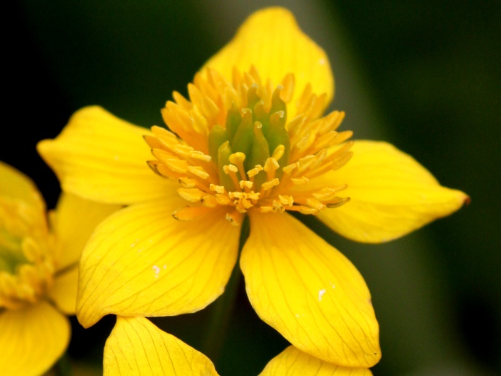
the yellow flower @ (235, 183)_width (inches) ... 1.2
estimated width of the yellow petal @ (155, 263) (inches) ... 0.3
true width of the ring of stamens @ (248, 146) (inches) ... 0.6
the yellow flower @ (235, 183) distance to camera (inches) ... 3.2
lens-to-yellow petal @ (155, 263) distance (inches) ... 3.1
